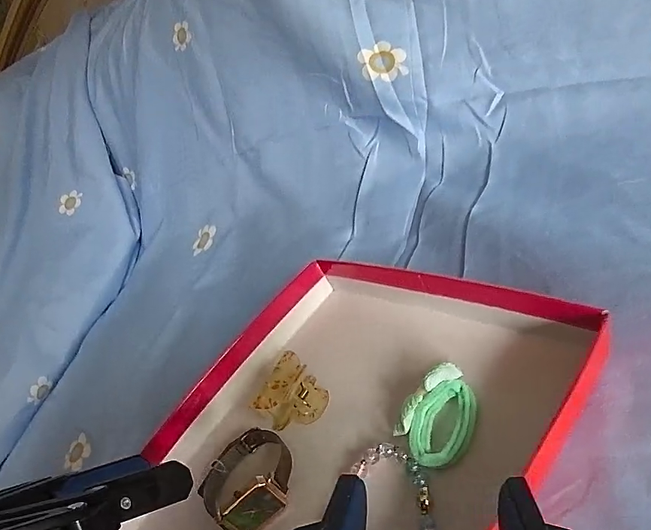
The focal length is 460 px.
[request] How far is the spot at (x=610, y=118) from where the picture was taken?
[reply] 302 mm
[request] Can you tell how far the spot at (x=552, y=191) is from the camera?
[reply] 291 mm
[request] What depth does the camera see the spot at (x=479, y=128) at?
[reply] 380 mm
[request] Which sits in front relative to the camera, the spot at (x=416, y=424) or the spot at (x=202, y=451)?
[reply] The spot at (x=416, y=424)
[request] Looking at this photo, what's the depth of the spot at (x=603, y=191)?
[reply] 263 mm
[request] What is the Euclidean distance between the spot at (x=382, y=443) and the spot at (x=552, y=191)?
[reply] 207 mm
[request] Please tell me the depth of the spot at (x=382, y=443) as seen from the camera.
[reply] 207 mm
